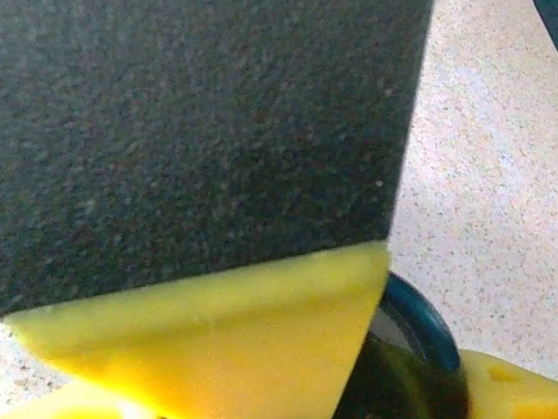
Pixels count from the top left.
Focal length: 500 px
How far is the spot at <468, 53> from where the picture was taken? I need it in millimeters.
About 559 millimeters.

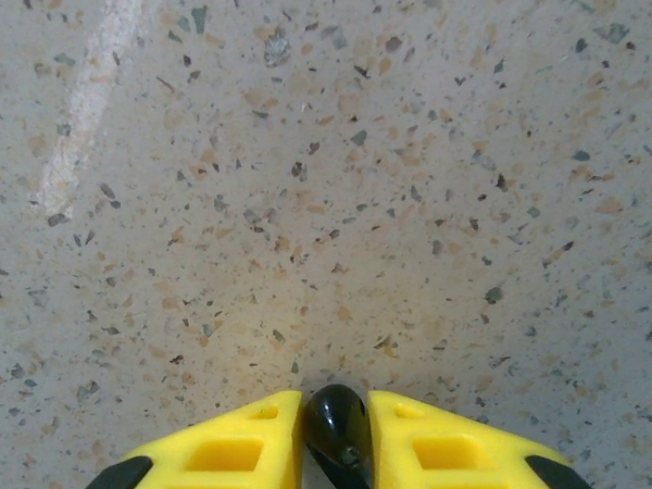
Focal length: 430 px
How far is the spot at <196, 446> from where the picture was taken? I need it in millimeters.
About 67 millimeters.

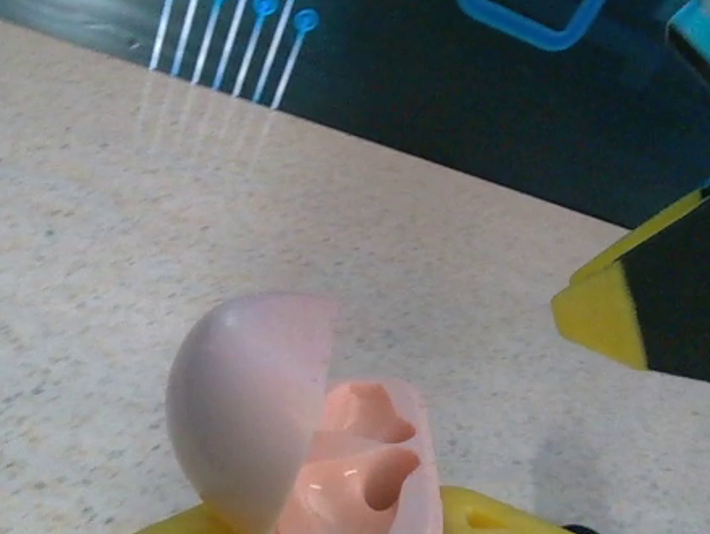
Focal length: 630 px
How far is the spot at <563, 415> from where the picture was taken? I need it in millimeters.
About 423 millimeters.

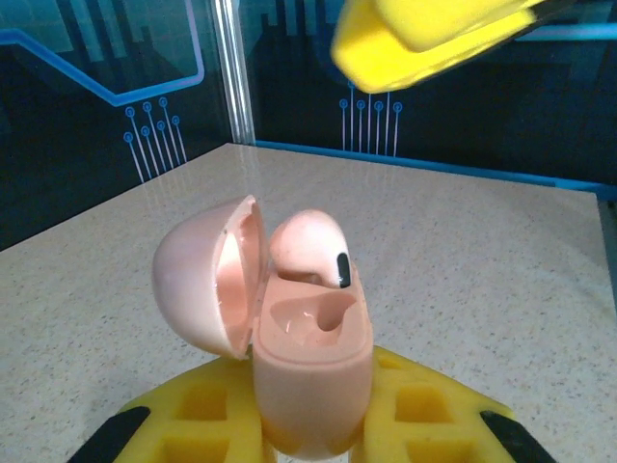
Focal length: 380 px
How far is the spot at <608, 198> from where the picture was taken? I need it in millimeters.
About 564 millimeters.

